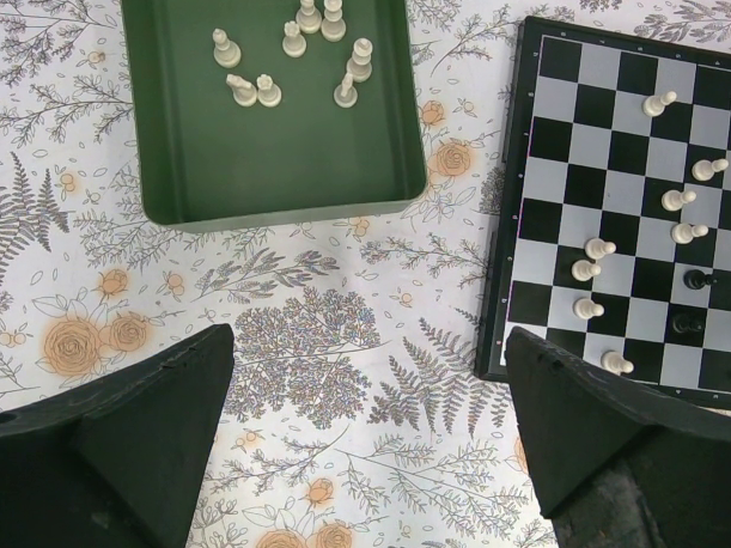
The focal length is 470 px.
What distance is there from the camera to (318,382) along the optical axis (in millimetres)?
357

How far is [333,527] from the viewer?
0.35 meters

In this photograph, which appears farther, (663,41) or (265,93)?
(663,41)

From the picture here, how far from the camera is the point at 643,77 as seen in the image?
0.36 m

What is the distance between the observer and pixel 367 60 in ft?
1.10

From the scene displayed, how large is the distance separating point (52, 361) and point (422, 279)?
0.28 metres

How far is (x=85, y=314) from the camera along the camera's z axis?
13.68 inches

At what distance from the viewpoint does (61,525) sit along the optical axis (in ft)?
0.23

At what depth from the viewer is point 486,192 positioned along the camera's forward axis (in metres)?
0.37

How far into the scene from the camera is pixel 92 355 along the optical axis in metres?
0.35

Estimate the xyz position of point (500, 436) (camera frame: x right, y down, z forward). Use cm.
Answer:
(10.6, 12.8, 36.4)

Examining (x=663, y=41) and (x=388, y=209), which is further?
(x=663, y=41)

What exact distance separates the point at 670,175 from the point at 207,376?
0.38 m

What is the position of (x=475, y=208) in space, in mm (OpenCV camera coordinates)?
(87, -51, 366)

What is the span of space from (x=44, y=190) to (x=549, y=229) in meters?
0.38

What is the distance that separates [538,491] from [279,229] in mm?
278

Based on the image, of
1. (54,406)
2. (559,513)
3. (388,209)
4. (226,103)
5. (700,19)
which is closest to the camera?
(54,406)

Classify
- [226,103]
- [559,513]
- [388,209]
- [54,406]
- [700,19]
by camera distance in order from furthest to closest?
1. [700,19]
2. [226,103]
3. [388,209]
4. [559,513]
5. [54,406]

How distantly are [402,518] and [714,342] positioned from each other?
0.28m

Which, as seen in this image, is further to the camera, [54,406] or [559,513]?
[559,513]

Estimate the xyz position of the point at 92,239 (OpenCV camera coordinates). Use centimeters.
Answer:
(-20.4, -2.5, 34.9)

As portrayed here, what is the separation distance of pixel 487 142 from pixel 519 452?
24.7 centimetres

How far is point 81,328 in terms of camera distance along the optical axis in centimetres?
34.7
